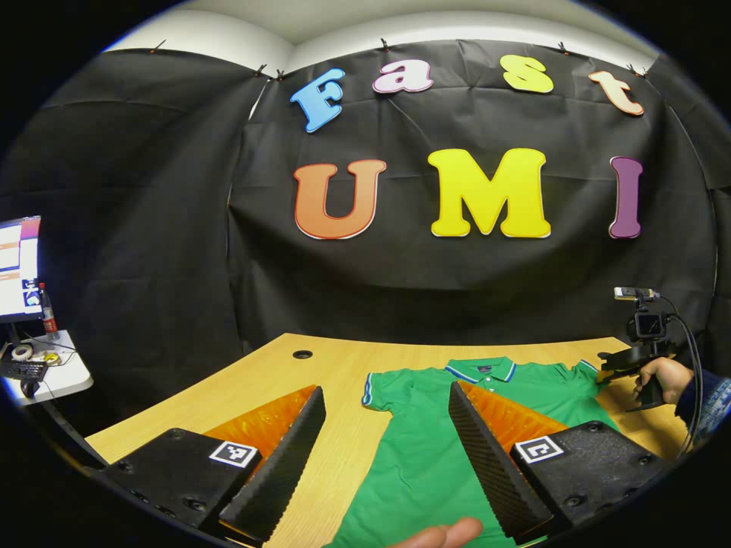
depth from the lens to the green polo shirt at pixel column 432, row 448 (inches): 10.3
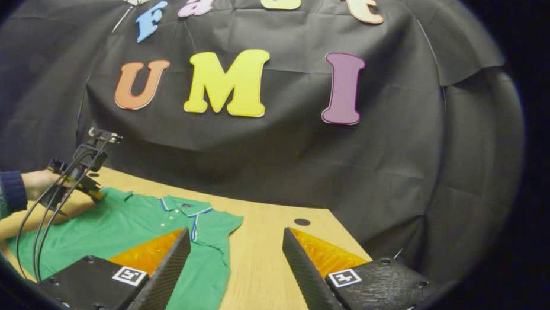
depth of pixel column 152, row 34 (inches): 26.0
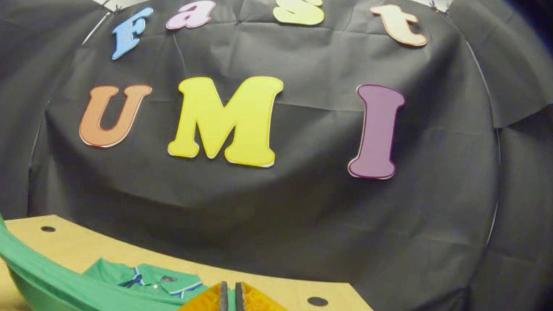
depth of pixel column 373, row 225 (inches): 23.3
